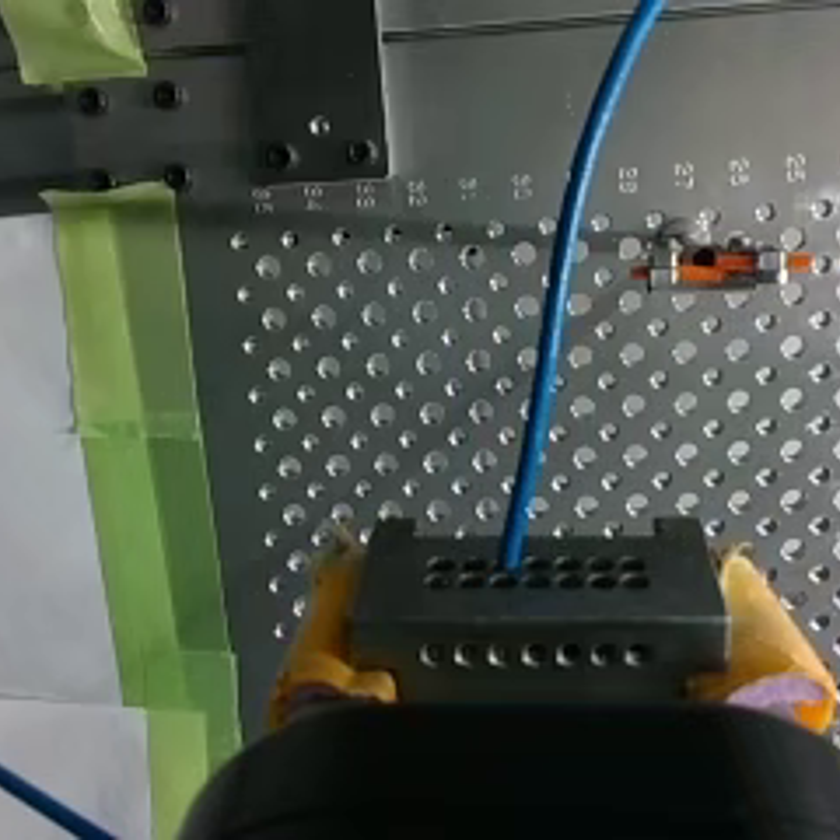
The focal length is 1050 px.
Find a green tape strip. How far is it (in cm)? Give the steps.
Location: (75, 36)
Edge pixels: (15, 42), (138, 42)
Size in pixels = 138 - 15 = 123 px
Actual size ≈ 4.8 cm
Depth = focal length · actual size / size in pixels = 1050 · 4.8 / 123 = 41.0 cm
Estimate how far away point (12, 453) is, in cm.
43.7
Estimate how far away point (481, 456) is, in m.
0.420
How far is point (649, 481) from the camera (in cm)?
41.4
